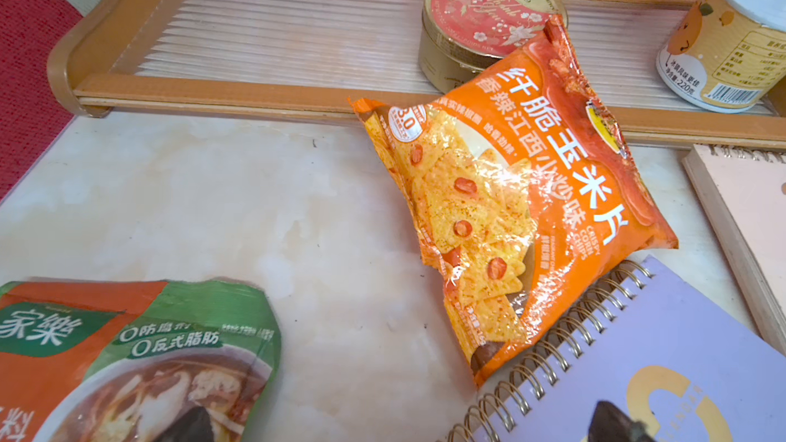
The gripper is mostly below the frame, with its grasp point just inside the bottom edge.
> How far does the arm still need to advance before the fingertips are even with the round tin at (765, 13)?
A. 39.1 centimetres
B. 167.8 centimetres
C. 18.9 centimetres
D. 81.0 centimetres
C.
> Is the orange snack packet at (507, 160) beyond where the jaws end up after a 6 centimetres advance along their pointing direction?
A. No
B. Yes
B.
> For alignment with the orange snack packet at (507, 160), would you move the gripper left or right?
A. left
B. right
B.
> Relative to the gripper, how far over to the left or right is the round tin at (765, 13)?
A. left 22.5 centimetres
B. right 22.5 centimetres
B.
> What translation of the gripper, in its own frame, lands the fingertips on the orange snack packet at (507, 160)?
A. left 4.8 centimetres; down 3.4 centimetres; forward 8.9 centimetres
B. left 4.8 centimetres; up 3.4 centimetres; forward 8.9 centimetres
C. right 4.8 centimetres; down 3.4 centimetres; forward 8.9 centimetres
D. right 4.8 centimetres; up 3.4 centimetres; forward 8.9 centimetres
D.
